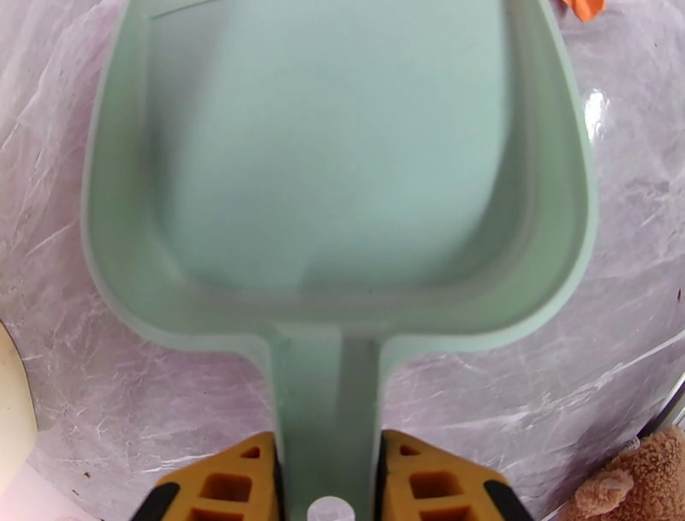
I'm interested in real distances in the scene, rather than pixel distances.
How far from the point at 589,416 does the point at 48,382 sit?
0.361 metres

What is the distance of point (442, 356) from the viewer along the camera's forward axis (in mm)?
138

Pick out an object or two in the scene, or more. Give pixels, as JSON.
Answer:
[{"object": "dustpan", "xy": [342, 163]}]

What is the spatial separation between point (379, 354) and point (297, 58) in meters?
0.096

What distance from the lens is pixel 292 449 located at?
0.237 ft

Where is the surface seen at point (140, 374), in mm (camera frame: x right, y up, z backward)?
(-104, -57, -166)

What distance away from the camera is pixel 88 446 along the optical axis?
214mm

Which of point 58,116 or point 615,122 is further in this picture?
point 58,116

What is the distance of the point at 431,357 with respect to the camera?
0.139 meters

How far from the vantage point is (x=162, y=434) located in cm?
18.3

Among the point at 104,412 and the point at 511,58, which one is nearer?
the point at 511,58

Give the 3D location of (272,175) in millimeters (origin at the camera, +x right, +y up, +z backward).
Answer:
(-20, 30, -114)

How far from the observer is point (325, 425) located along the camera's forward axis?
73 mm

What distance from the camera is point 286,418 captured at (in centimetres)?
7.3

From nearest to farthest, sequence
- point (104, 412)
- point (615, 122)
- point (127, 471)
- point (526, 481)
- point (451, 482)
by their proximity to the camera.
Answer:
point (451, 482), point (615, 122), point (526, 481), point (104, 412), point (127, 471)

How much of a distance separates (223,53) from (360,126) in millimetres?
56

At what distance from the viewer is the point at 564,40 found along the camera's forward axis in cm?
8.7

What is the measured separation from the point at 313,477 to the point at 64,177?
0.166m
